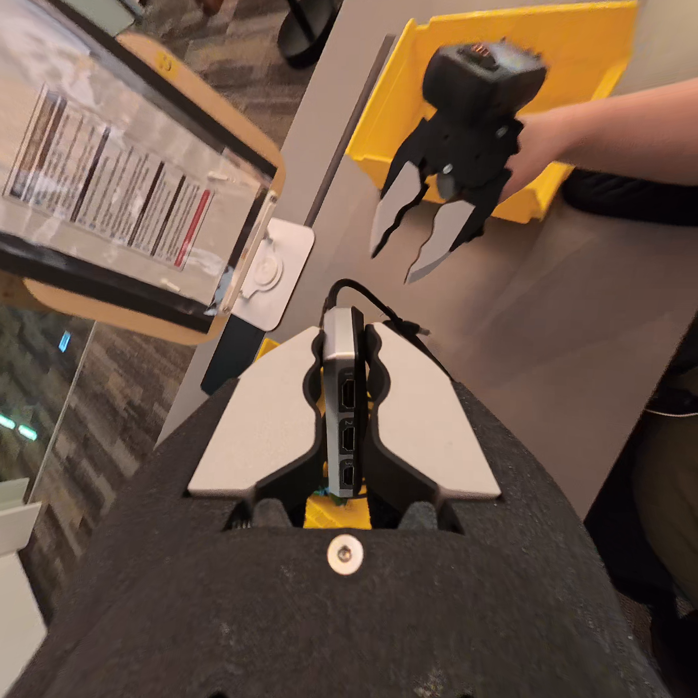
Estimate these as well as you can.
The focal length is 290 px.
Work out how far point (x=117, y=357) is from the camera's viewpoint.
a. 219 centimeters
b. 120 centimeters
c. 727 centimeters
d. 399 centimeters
a
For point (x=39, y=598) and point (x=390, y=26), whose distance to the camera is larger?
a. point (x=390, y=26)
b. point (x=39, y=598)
b
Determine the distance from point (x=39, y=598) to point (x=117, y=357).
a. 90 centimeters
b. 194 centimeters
b
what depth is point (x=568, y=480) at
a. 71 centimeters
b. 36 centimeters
b
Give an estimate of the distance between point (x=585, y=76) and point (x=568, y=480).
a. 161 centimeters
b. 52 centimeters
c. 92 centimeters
b
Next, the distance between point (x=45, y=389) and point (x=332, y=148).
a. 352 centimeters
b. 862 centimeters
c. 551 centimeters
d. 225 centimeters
a
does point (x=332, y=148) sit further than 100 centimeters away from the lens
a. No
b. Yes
a
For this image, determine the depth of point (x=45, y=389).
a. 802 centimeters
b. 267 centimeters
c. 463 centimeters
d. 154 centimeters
b
